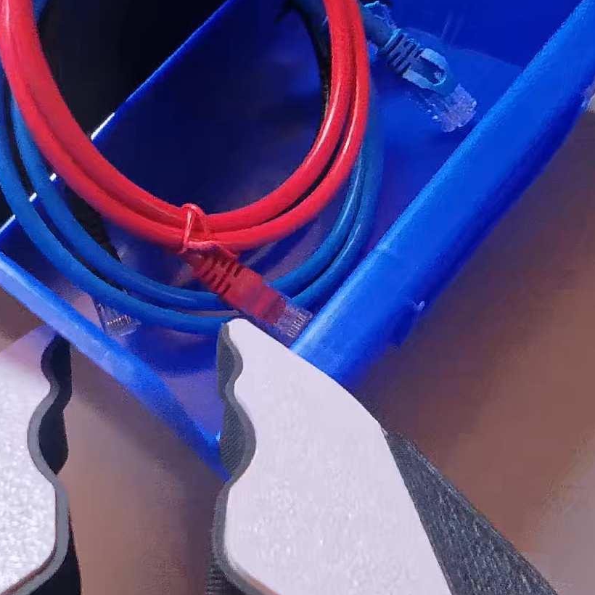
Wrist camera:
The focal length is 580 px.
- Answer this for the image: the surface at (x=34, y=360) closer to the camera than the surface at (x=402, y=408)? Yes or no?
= Yes.
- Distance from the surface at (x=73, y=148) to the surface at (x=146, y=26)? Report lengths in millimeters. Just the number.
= 103
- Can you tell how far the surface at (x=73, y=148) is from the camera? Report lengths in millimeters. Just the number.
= 146
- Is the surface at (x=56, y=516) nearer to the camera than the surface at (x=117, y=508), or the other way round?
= surface at (x=56, y=516)
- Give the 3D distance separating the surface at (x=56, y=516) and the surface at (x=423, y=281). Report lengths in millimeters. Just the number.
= 107
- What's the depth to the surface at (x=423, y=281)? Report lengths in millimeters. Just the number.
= 154
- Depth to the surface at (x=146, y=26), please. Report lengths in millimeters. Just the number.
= 228
